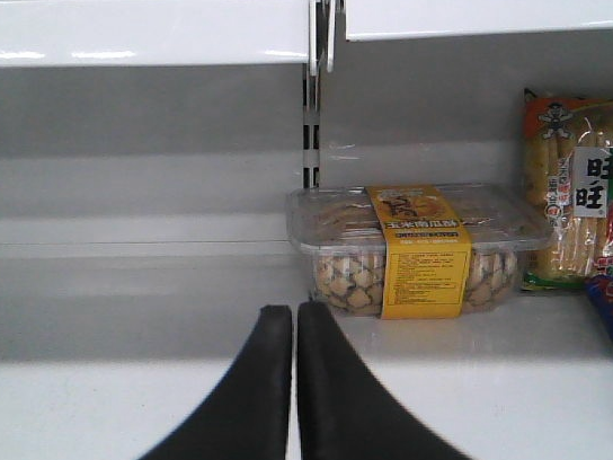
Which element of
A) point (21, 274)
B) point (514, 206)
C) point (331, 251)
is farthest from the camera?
point (21, 274)

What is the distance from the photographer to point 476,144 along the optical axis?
24.75 inches

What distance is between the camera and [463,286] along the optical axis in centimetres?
52.0

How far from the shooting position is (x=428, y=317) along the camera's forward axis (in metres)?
0.542

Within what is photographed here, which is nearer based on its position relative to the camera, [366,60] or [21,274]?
[366,60]

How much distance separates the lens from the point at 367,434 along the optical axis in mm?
71

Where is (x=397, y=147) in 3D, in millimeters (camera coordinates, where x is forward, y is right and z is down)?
(630, 103, -94)

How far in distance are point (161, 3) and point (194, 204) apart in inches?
16.95

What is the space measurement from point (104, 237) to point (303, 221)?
0.870 feet

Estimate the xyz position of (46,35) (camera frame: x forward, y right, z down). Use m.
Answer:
(0.237, -0.113, -0.085)

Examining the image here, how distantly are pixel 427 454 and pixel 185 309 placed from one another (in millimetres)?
532

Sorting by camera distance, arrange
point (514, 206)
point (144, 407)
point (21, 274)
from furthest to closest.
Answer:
point (21, 274), point (514, 206), point (144, 407)

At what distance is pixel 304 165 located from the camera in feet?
2.093

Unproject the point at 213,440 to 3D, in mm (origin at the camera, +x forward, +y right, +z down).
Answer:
(69, -11, 26)

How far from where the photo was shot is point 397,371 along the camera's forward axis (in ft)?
1.562

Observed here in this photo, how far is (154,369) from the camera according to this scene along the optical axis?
1.603 feet

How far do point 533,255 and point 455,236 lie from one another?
127 mm

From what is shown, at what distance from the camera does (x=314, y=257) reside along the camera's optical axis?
51.3 centimetres

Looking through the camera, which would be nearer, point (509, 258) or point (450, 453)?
point (450, 453)

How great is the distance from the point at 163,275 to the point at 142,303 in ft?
0.199

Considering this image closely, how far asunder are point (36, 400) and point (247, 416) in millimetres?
450

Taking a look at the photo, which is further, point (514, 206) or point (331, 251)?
point (514, 206)

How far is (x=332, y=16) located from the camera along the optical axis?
232 millimetres
